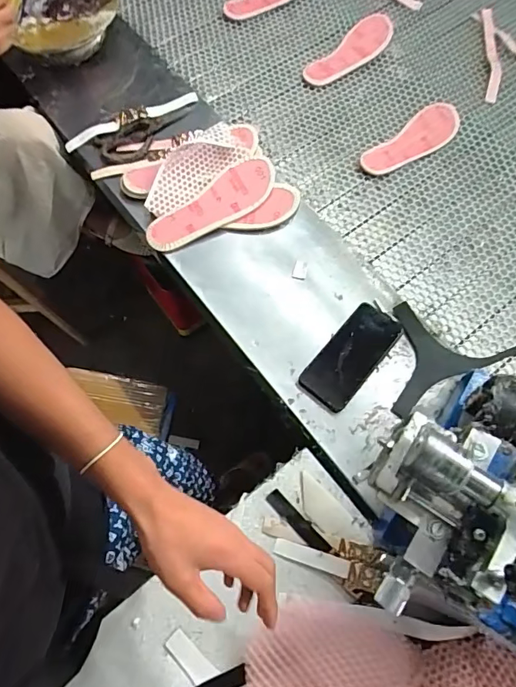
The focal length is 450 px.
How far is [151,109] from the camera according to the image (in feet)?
2.678

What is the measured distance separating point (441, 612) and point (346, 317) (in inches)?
15.84

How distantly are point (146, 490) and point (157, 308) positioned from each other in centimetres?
111.8

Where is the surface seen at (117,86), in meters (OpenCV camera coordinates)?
(-0.278, -0.508, 0.883)

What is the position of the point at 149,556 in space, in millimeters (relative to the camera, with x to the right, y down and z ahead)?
(-86, 169, 354)

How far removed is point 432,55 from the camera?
35.64 inches

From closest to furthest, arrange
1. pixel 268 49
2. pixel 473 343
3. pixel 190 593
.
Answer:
pixel 190 593 → pixel 473 343 → pixel 268 49

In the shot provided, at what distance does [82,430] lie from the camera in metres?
0.354

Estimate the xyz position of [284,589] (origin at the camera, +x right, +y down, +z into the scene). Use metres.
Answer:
(0.033, 0.309, 0.559)

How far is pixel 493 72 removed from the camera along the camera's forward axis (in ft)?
2.926

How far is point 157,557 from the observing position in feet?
1.150

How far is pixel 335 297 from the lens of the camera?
70.1 centimetres

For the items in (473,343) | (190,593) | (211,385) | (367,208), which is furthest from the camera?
(211,385)

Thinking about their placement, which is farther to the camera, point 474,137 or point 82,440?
point 474,137

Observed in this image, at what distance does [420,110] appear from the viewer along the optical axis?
2.808 ft

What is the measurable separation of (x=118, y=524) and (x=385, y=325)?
459mm

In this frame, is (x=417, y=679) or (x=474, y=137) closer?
(x=417, y=679)

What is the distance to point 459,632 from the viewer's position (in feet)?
1.711

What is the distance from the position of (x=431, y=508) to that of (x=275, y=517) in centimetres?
24.3

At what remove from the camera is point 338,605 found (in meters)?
0.547

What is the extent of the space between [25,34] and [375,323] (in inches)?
31.80

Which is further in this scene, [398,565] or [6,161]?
[6,161]

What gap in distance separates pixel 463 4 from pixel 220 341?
1009mm
